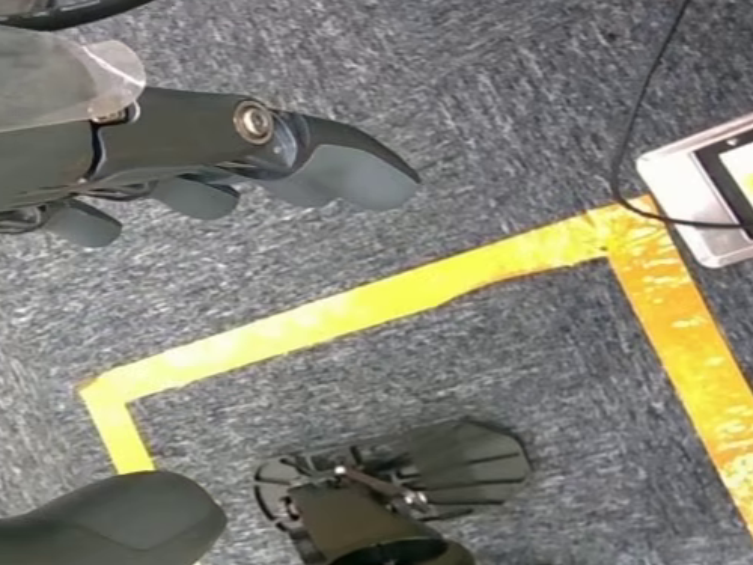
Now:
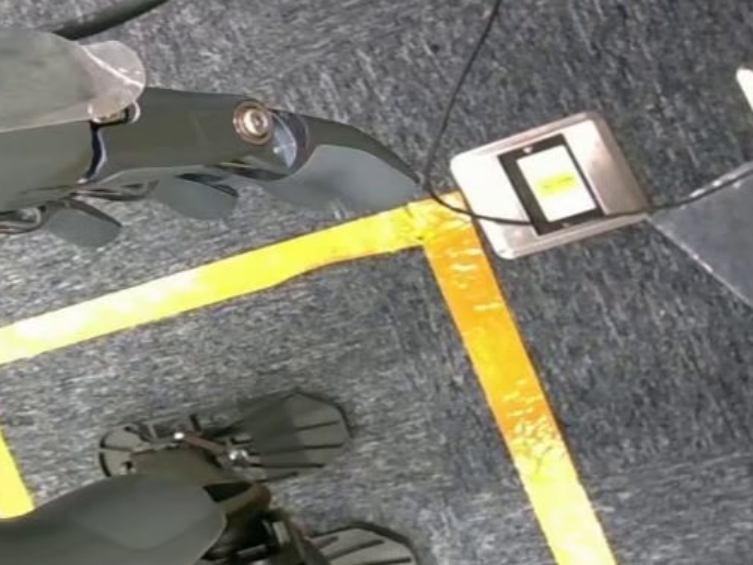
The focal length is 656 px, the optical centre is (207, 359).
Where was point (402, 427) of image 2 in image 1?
[592, 459]
